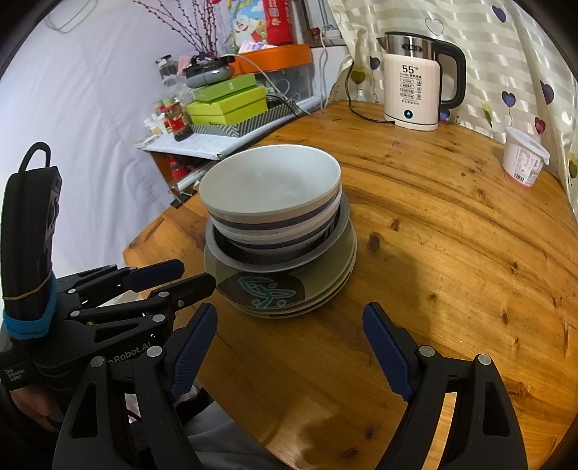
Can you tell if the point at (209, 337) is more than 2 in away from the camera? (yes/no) Yes.
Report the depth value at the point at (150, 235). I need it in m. 0.32
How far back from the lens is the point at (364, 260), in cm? 22
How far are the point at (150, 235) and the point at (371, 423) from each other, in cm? 39
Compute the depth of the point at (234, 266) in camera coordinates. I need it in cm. 16
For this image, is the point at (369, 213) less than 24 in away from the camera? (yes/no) Yes.
